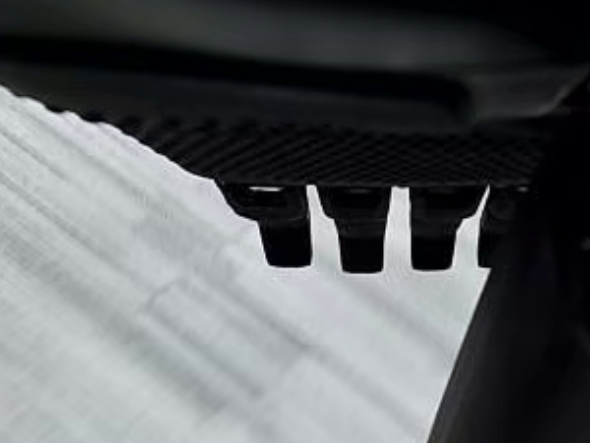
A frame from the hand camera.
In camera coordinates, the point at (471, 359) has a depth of 6.2 cm.
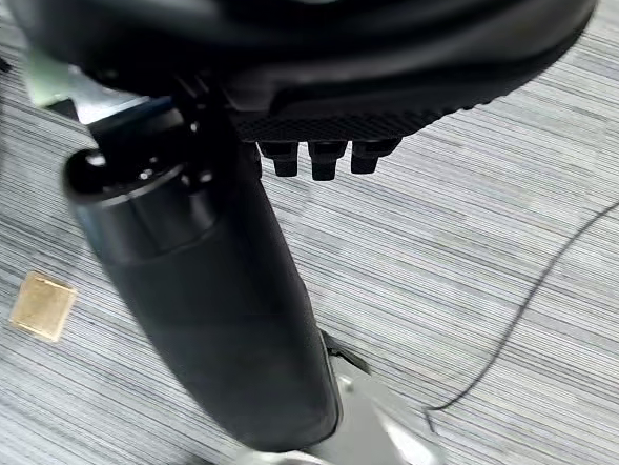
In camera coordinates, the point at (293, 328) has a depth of 8.1 cm.
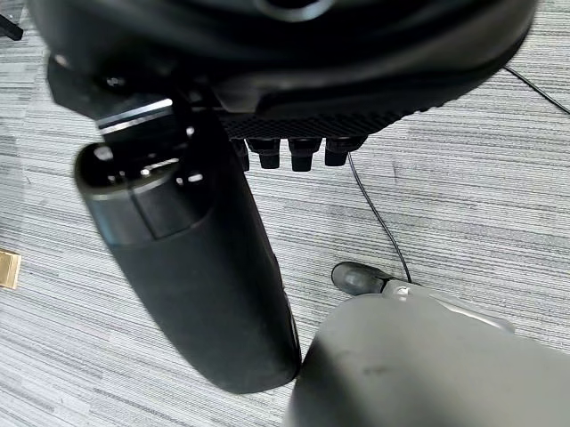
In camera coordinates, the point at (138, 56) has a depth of 4.8 cm.
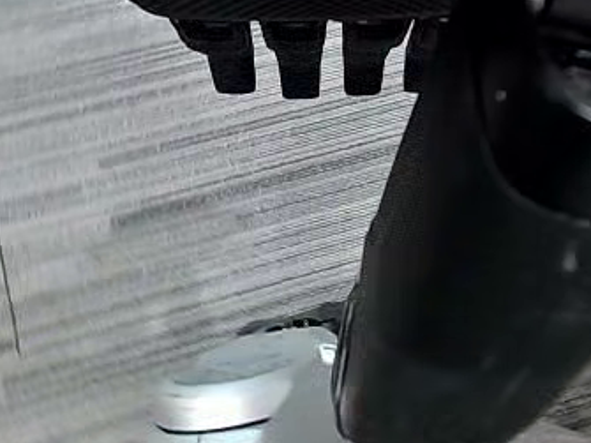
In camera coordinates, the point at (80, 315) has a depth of 61.8 cm.
